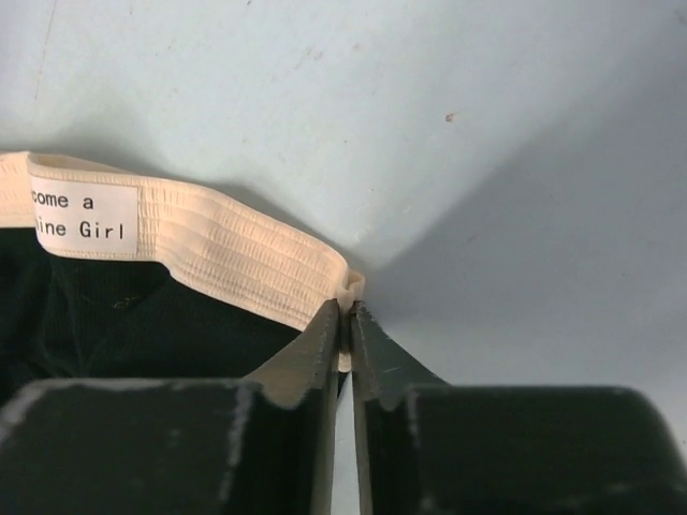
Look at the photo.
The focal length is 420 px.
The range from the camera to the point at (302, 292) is 15.3cm.
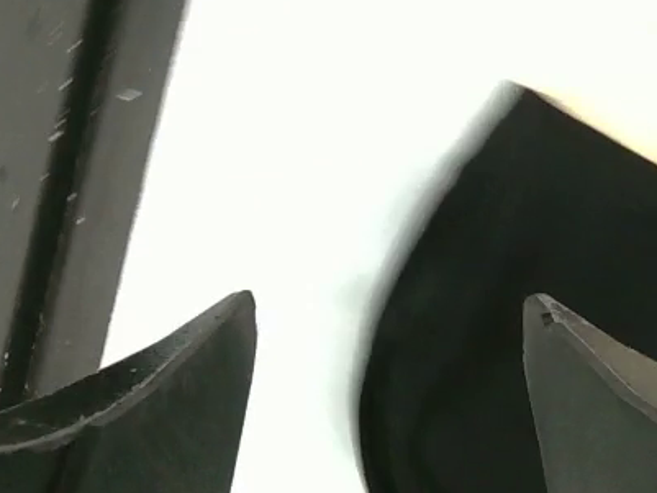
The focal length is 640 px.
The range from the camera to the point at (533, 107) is 24.3cm.
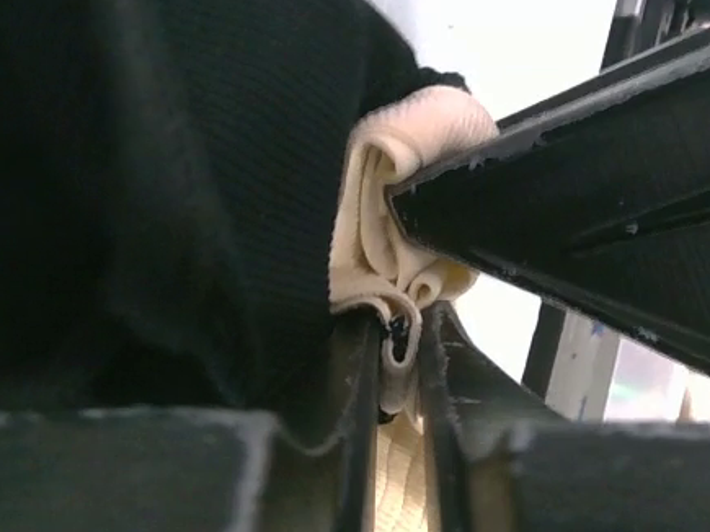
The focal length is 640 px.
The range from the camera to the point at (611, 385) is 39.6cm.
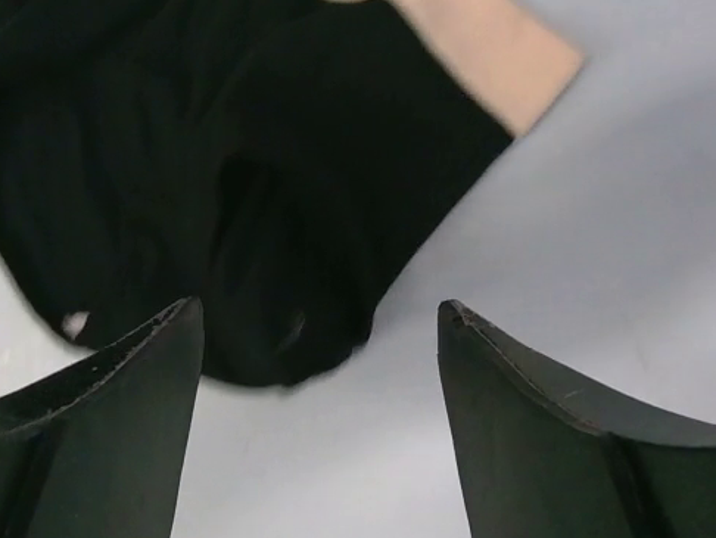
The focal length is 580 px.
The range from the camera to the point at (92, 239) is 26.5cm.
